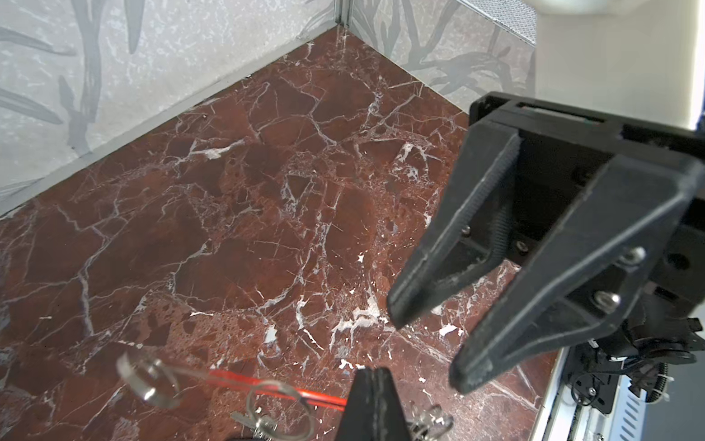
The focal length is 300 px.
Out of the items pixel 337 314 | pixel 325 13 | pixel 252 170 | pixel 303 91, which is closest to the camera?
pixel 337 314

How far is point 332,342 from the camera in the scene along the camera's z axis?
410mm

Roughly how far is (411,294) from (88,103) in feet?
1.92

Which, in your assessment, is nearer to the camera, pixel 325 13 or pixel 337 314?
pixel 337 314

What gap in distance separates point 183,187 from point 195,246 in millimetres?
99

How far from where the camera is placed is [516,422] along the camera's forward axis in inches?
15.32

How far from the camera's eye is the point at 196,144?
524 mm

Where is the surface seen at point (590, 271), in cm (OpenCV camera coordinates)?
(6.8, 1.4, 8.2)

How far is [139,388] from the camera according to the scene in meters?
0.37

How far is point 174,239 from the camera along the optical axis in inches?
17.62

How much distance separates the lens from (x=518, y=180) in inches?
4.92

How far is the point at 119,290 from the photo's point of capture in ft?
1.35

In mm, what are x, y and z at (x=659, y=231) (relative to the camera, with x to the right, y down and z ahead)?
(89, 3, 82)

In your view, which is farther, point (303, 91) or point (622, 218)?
point (303, 91)

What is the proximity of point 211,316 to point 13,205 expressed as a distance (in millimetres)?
311

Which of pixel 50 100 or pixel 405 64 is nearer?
pixel 50 100

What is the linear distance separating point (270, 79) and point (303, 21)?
19.6cm

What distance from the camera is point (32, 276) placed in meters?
0.41

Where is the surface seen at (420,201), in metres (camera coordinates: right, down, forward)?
(0.122, -0.032, 0.528)

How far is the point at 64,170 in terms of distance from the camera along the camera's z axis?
49.2 cm

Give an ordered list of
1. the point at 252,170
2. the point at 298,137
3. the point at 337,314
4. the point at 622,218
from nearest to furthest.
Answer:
1. the point at 622,218
2. the point at 337,314
3. the point at 252,170
4. the point at 298,137

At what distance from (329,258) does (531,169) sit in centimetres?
36.7

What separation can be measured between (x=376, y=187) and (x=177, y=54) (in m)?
0.40
